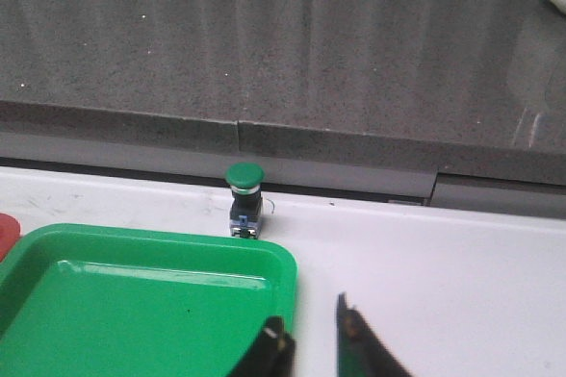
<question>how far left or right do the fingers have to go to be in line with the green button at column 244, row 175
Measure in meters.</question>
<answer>0.065 meters to the left</answer>
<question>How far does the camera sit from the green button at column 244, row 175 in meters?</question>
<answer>about 0.470 meters</answer>
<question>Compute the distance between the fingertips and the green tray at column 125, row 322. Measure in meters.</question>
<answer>about 0.345 meters</answer>
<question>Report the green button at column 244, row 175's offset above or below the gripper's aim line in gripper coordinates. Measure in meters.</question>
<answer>0.053 meters down</answer>
